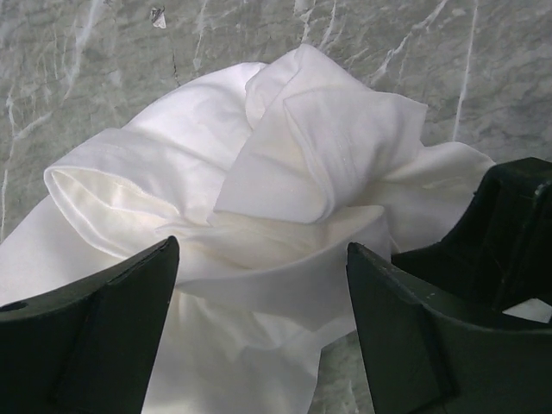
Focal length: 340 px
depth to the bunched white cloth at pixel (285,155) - 6.5 inches.
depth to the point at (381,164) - 6.8 inches.
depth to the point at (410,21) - 9.0 inches.
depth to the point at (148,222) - 6.8 inches.
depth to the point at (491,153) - 9.2 inches.
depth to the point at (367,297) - 4.5 inches.
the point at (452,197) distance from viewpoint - 7.6 inches.
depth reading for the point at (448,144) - 7.3 inches.
